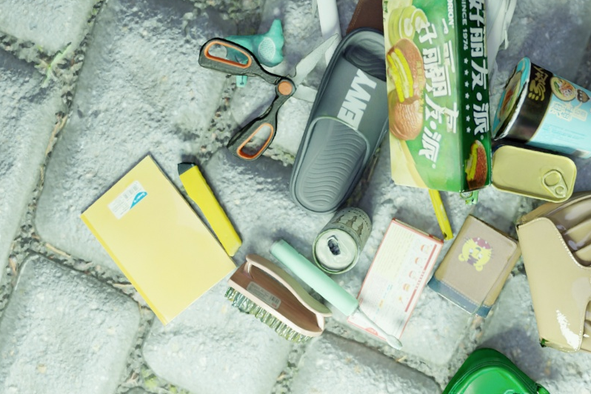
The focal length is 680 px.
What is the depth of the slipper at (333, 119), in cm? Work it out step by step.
Edge pixels: (376, 30), (316, 212)
True size across the view ≈ 24.7 cm
Size in pixels = √((376 − 316)² + (212 − 30)²) = 192 px
Distance = focal length × true size / size in pixels = 680 × 24.7 / 192 = 87.5 cm
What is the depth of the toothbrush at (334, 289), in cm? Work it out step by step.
Edge pixels: (273, 242), (400, 349)
True size across the view ≈ 22.4 cm
Size in pixels = √((400 − 273)² + (349 − 242)²) = 166 px
Distance = focal length × true size / size in pixels = 680 × 22.4 / 166 = 91.8 cm
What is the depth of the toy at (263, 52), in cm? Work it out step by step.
Edge pixels: (225, 39), (280, 19)
True size across the view ≈ 8.0 cm
Size in pixels = √((280 − 225)² + (39 − 19)²) = 59 px
Distance = focal length × true size / size in pixels = 680 × 8.0 / 59 = 92.2 cm
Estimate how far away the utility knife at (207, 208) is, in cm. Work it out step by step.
Edge pixels: (181, 162), (235, 252)
True size across the view ≈ 14.9 cm
Size in pixels = √((235 − 181)² + (252 − 162)²) = 105 px
Distance = focal length × true size / size in pixels = 680 × 14.9 / 105 = 96.5 cm
